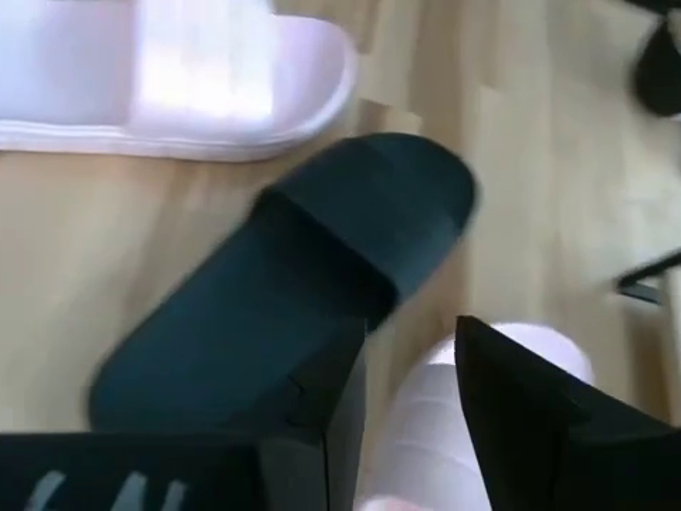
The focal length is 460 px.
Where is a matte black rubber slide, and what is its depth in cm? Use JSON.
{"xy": [351, 232], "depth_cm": 20.9}
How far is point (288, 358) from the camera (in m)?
0.218
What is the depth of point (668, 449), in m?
0.041
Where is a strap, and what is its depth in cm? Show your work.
Pixel: (205, 40)
Opposite edges: (135, 68), (274, 68)
Apparent size = 274 − 135 = 139 px
Real size ≈ 7.0 cm
Distance = focal length × real size / apparent size = 460 × 7.0 / 139 = 23.2 cm
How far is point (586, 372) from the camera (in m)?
0.272
